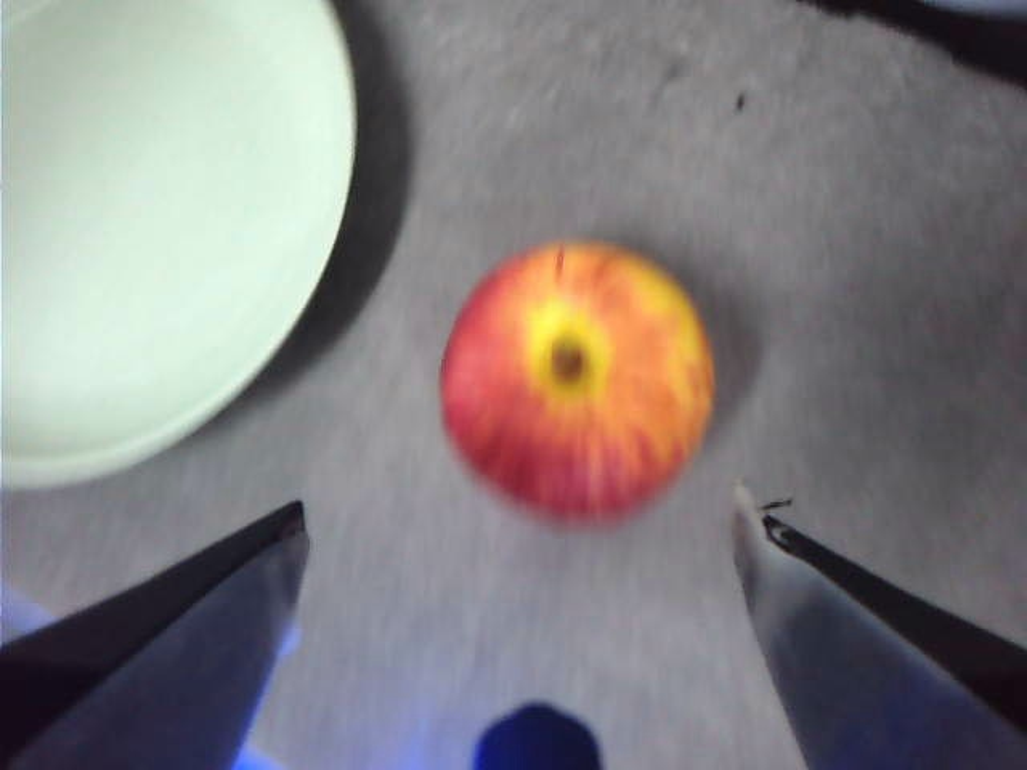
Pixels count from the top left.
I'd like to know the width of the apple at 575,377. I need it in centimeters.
7.3 centimeters
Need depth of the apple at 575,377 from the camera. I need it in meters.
0.184 meters
